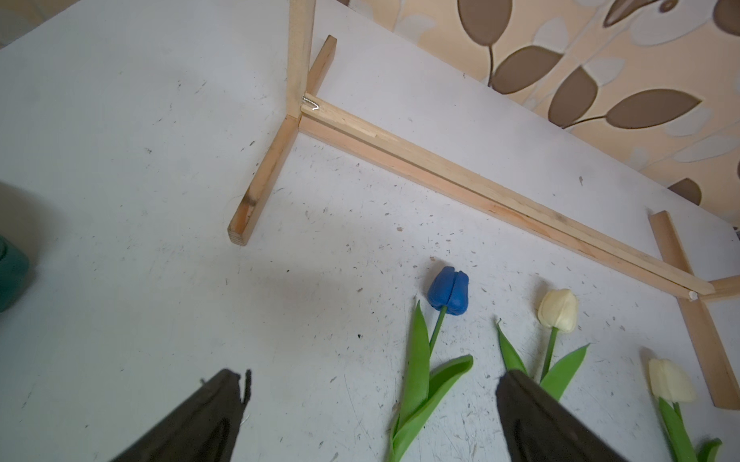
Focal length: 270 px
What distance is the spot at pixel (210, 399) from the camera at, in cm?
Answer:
The depth is 7.8 cm.
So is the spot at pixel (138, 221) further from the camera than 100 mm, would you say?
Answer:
Yes.
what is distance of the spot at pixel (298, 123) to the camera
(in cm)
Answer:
It's roughly 27.4 cm from the lens.
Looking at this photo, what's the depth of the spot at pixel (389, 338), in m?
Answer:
Around 0.235 m.
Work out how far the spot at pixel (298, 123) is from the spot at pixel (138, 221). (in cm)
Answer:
They're about 15.8 cm apart.
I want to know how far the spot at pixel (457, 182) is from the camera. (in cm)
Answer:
Depth: 29.7 cm.
